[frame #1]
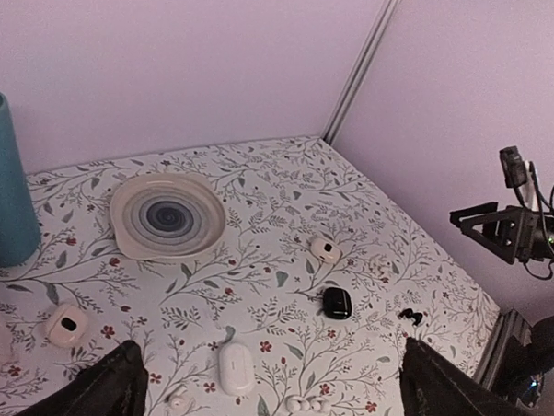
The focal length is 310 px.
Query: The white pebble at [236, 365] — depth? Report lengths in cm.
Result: 32.2 cm
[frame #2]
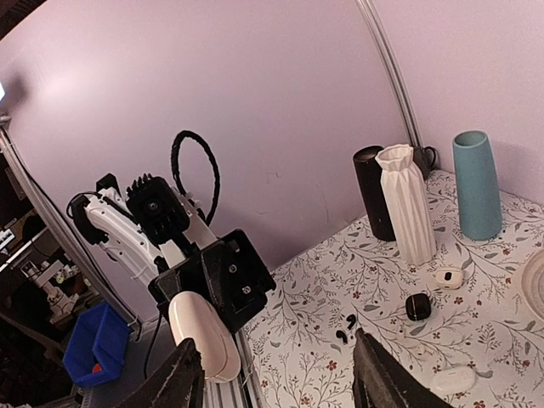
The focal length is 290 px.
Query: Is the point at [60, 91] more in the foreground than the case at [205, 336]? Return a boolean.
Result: false
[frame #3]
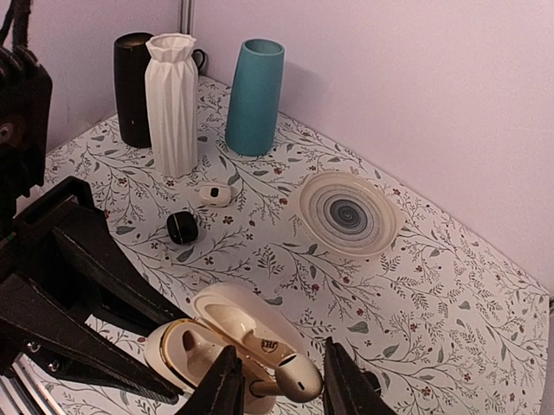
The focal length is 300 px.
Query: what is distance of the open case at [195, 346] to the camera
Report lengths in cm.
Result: 9.3 cm
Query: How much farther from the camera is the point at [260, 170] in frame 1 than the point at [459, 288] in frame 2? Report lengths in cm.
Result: 23.9 cm
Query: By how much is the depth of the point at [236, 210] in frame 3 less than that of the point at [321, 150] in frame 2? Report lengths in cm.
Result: 28.6 cm
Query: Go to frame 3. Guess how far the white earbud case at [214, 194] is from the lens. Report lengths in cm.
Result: 47.5 cm
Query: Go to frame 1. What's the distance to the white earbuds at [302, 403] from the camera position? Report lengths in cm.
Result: 32.8 cm
